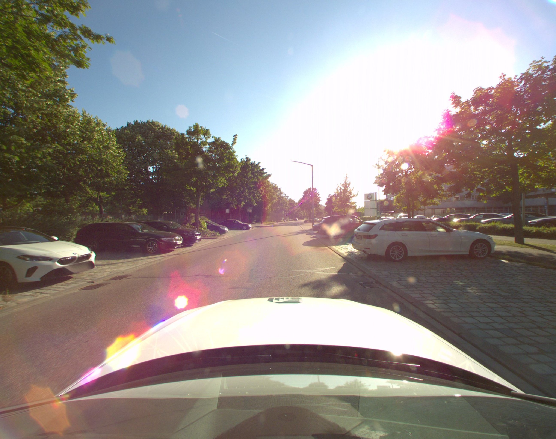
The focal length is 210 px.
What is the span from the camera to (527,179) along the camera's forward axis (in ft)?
37.8

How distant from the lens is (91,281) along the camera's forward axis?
5.79m

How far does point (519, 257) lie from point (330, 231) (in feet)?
30.5

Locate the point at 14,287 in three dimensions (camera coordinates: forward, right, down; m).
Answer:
(4.96, -6.37, 1.63)

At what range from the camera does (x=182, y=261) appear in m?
8.30

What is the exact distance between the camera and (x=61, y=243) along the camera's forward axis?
20.1 ft

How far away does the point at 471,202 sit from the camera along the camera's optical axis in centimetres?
5596

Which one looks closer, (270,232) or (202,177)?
(202,177)

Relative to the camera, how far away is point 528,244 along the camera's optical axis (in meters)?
8.81

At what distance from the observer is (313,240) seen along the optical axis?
555 inches

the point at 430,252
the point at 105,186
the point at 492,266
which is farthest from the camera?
the point at 105,186

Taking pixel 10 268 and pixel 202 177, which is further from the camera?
pixel 202 177

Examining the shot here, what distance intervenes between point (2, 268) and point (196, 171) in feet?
36.9

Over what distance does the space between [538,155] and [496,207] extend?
64959 mm

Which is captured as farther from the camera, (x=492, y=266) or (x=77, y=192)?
(x=77, y=192)

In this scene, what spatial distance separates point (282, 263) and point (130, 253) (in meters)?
7.86

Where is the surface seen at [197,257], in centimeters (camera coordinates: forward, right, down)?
(887, -360, 166)

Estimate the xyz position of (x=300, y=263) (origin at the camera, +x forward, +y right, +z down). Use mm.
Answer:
(7093, 629, 1535)

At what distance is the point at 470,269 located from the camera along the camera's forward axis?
18.6 feet

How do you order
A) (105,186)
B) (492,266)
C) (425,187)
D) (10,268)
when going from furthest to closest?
(425,187)
(105,186)
(492,266)
(10,268)

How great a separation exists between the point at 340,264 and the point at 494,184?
940cm

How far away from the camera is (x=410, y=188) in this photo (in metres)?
17.2

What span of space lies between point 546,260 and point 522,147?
6567mm
